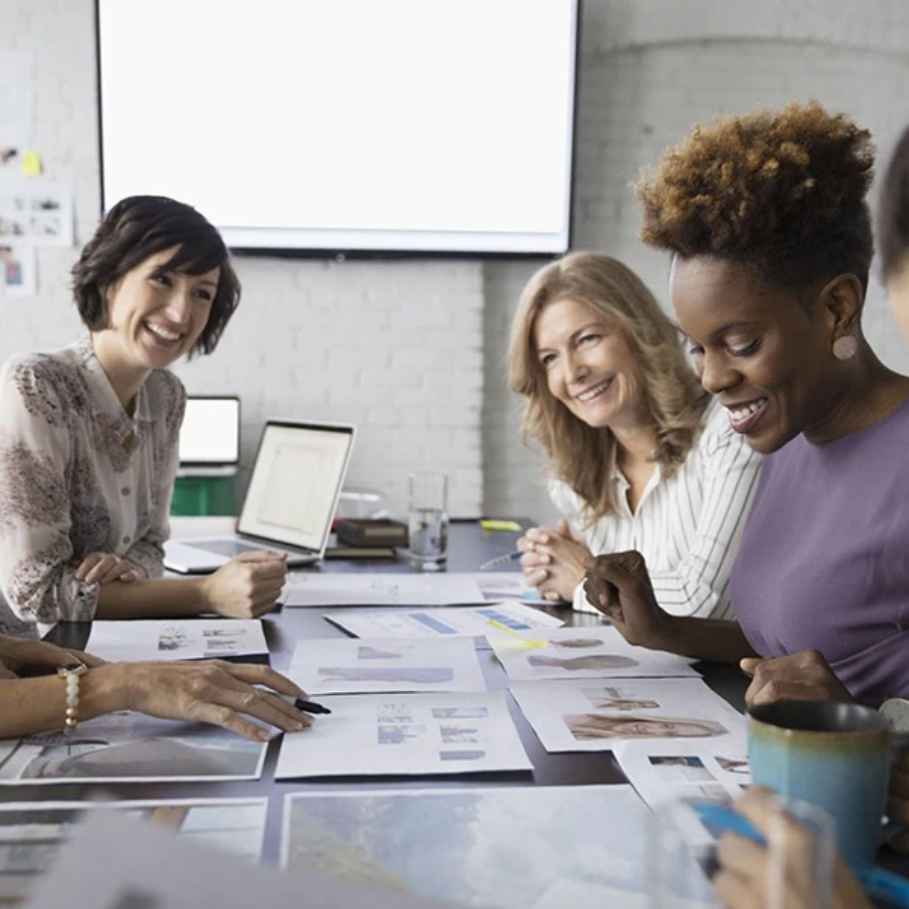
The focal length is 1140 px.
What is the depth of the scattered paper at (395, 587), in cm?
200.6
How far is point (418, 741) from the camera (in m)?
1.12
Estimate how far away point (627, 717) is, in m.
1.22
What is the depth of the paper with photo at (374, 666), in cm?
143.2
